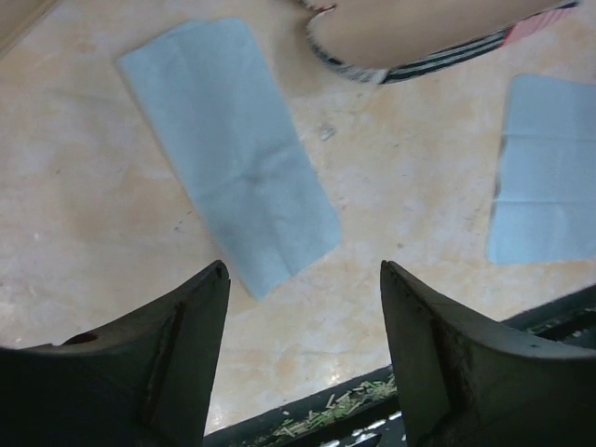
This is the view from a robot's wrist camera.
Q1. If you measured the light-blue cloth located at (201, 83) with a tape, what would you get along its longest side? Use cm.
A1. 14.0cm

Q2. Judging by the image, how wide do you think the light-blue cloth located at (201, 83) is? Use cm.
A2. 6.5cm

